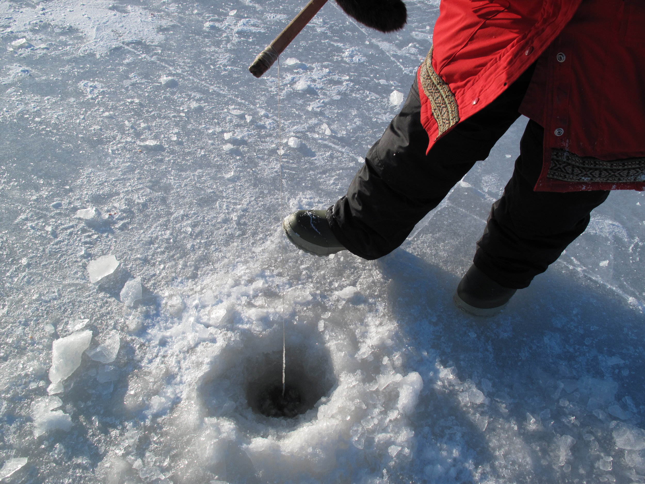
Between the black snow pants and the rubber boot at <481, 294>, the nearer to the camera turns out to be the black snow pants.
The width of the rubber boot at <481, 294> is 121mm.
The estimated width of the black snow pants is 506mm.
